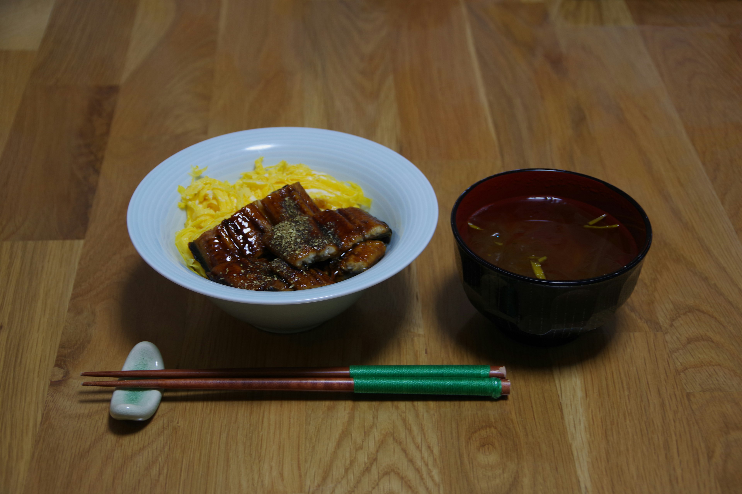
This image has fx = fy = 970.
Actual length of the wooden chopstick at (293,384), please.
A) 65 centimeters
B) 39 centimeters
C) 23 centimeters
C)
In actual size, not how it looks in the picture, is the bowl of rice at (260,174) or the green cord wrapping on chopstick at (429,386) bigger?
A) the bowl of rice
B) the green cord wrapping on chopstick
A)
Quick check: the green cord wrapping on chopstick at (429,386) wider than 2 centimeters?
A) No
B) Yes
A)
